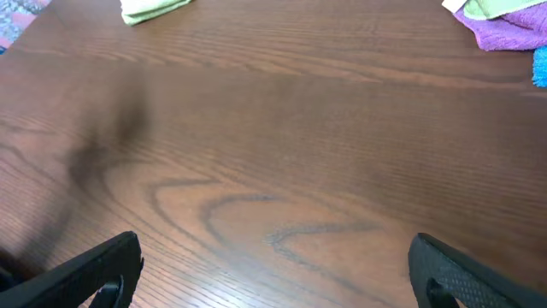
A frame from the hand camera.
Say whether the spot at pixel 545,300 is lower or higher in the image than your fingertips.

lower

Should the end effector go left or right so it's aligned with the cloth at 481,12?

right

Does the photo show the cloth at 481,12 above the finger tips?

yes

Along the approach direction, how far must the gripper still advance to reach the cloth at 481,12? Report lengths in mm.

roughly 305 mm

